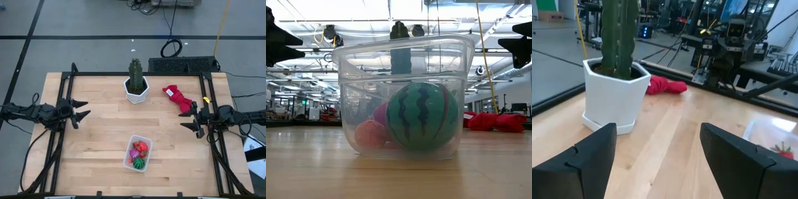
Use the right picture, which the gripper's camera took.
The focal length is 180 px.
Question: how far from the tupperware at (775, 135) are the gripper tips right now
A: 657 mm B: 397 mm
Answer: B

